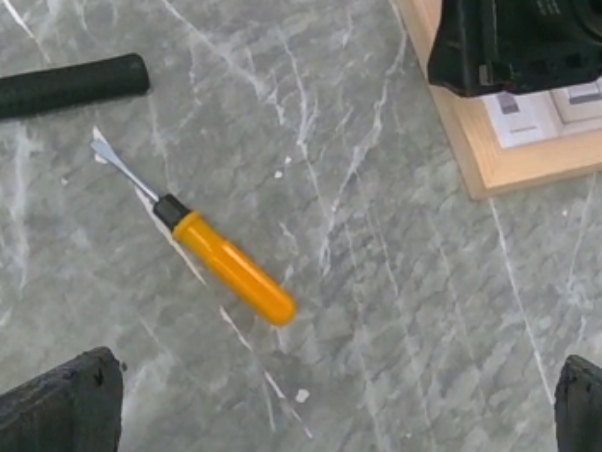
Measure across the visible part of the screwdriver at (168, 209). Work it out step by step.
Actual size ≈ 13.6 cm
Endpoints: (93, 142), (290, 318)
Size in pixels = √((290 − 93)² + (318 − 142)²) = 264 px
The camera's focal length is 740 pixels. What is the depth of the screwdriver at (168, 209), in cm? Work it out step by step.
Distance = focal length × actual size / size in pixels = 740 × 13.6 / 264 = 38.1 cm
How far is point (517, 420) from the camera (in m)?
0.410
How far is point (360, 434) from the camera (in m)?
0.382
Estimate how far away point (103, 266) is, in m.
0.365
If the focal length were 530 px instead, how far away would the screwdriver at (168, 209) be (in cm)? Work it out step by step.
Distance = focal length × actual size / size in pixels = 530 × 13.6 / 264 = 27.3 cm
